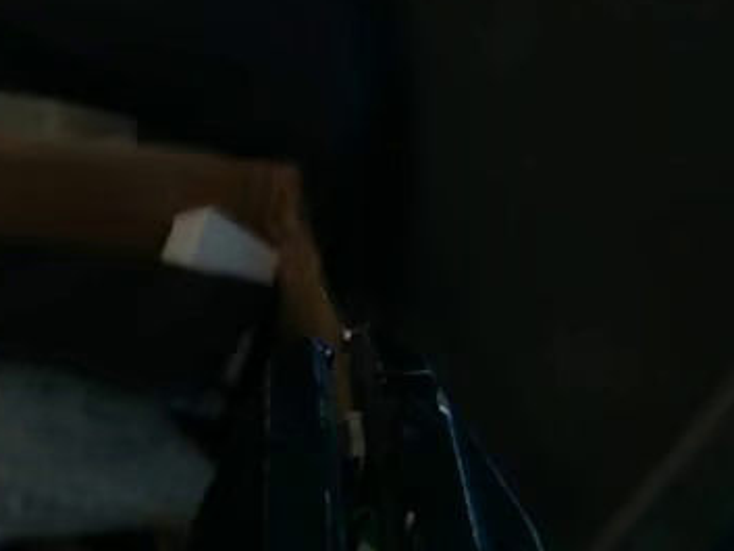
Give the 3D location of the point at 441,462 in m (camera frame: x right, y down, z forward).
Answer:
(0.007, 0.017, 0.080)

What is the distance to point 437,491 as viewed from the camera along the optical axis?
0.077 m

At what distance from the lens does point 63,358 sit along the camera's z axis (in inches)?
16.53

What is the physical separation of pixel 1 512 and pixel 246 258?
0.269 m

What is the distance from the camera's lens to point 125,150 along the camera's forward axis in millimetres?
577

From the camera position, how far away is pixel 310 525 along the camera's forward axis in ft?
0.239

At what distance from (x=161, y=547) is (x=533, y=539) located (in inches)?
14.26

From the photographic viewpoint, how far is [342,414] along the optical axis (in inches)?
3.47

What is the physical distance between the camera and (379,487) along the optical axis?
80mm

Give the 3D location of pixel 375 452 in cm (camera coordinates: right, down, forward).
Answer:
(0.1, 1.7, 8.4)

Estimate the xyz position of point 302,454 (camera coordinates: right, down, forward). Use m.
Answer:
(-0.006, 0.017, 0.080)

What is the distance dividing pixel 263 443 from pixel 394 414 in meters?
0.013

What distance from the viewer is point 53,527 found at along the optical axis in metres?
0.356

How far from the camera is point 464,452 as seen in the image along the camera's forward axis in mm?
82

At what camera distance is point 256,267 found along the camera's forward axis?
0.583 metres

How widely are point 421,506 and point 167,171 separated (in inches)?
21.23
